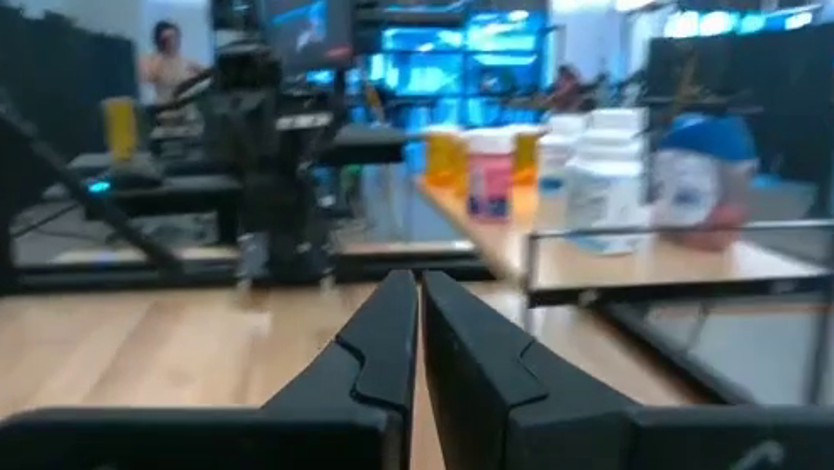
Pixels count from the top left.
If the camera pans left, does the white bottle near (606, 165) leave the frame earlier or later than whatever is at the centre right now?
Earlier.

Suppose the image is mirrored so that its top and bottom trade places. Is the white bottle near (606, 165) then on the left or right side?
Right.

